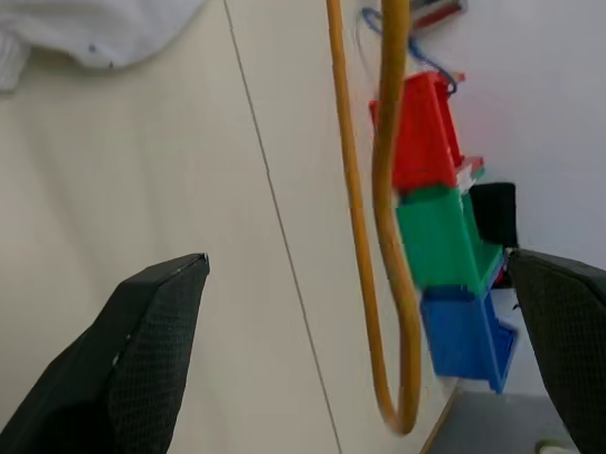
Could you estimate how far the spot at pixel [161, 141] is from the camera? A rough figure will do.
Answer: That's 25 centimeters.
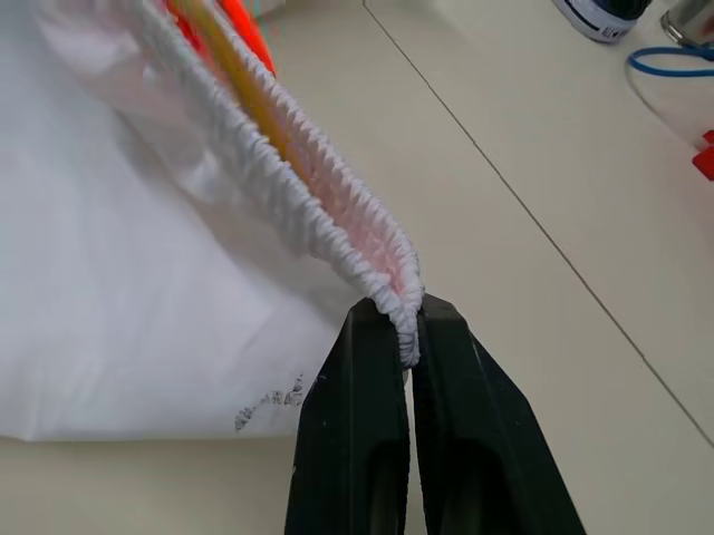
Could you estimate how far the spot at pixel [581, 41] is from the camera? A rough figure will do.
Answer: That's 42 centimeters.
